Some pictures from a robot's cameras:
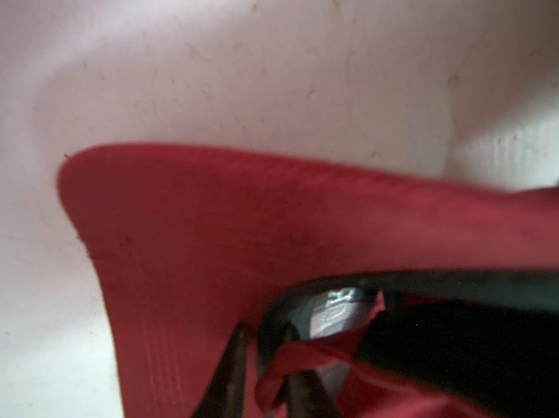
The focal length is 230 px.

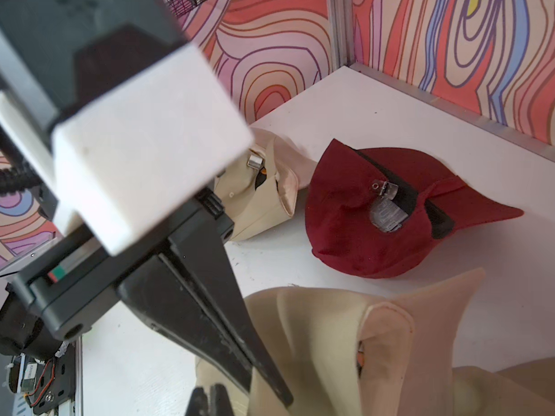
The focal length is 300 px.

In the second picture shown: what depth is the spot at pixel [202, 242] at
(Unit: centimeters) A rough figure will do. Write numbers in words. twelve centimetres
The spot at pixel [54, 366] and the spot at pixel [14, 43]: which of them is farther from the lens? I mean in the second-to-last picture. the spot at pixel [54, 366]
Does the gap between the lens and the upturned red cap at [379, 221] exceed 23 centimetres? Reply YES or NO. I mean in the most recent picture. YES
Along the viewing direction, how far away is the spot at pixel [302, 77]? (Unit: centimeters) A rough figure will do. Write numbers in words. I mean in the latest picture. seventy-six centimetres
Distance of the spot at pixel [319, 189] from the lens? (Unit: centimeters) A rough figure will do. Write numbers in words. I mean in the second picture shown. forty-six centimetres
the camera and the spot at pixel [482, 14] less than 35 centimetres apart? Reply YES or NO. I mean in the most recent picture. NO
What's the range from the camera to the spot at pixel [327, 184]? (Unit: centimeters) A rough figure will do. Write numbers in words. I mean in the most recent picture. forty-six centimetres
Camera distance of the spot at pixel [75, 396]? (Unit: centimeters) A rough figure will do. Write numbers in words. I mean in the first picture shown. twelve centimetres
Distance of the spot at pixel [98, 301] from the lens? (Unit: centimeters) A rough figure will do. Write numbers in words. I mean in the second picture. ten centimetres
